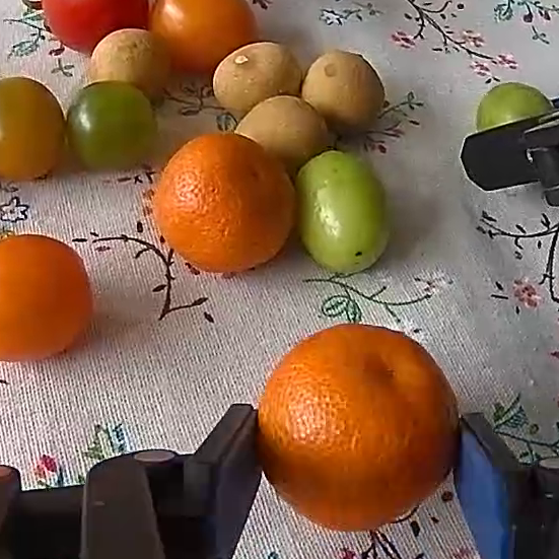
Input: Quick one: in the image, is the mandarin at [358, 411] right of the orange tomato at [20, 301] or left of it? Answer in JSON.
Output: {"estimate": "right"}
Input: Which way, up or down in the image, would the orange tomato at [20, 301] have to slide to end up at the mandarin? Answer in JSON.
Output: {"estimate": "down"}
Input: Given a maximum jaw aperture of 7.8 centimetres, is the mandarin too wide to be grasped between the jaws? Answer in JSON.
Output: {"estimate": false}
